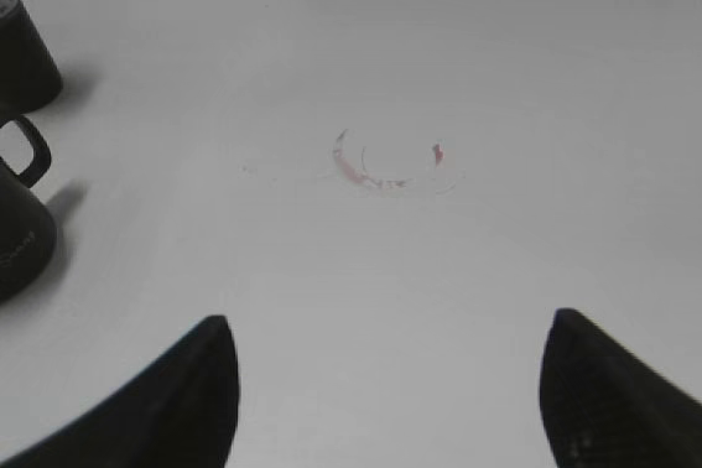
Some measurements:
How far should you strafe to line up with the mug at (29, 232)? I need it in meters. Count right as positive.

-0.217

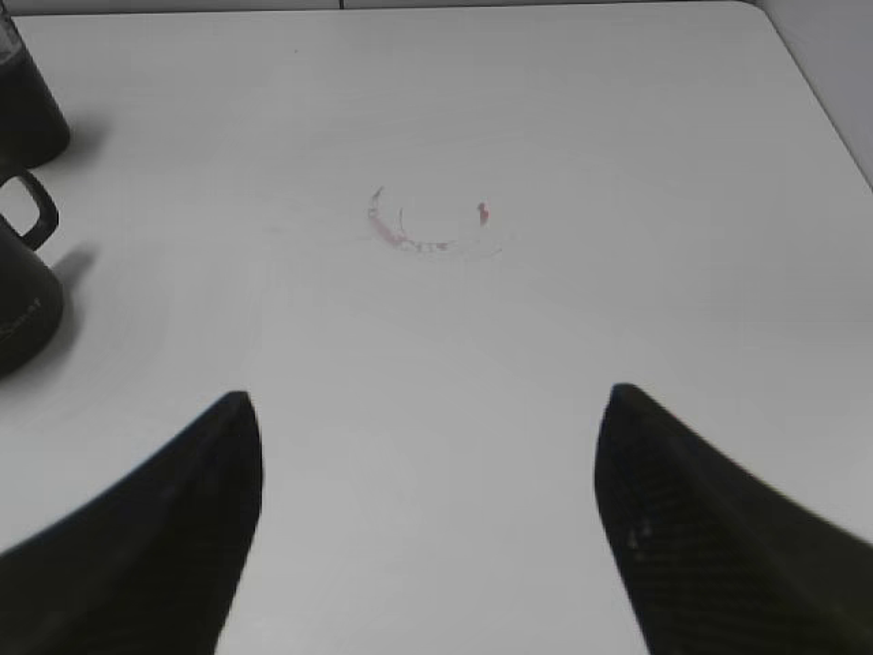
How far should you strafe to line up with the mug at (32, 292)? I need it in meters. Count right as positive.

-0.217

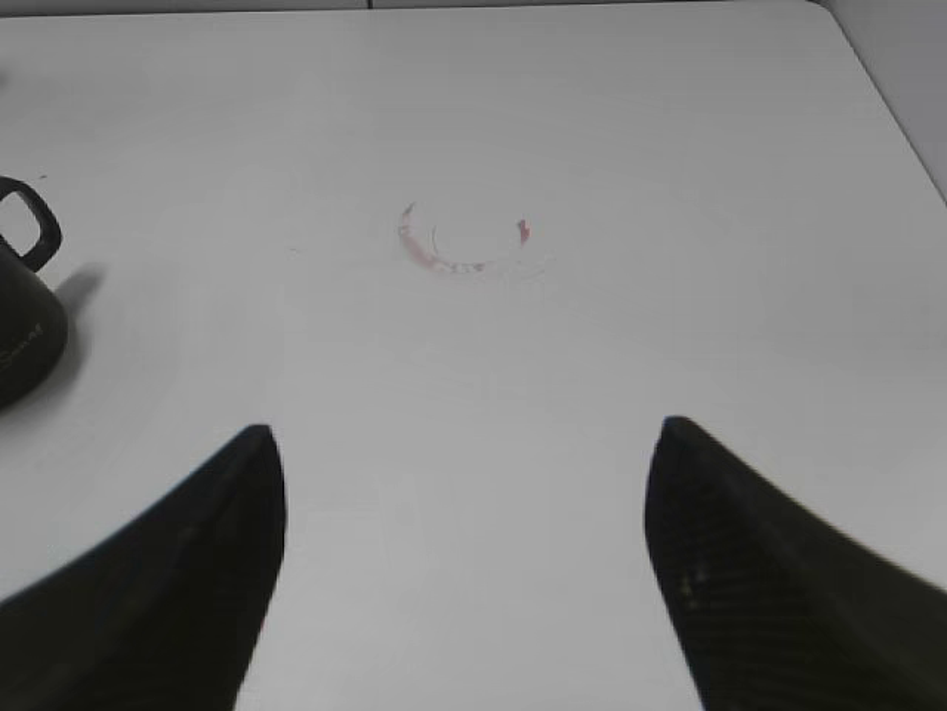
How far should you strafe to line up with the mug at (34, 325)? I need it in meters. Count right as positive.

-0.217

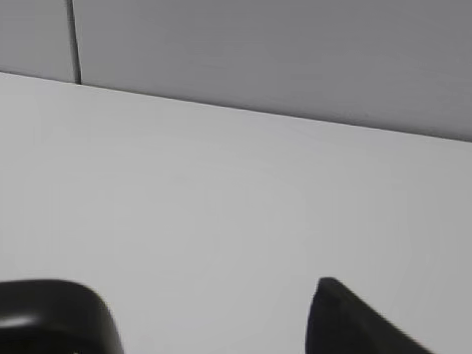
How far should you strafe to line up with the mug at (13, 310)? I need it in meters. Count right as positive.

-0.031

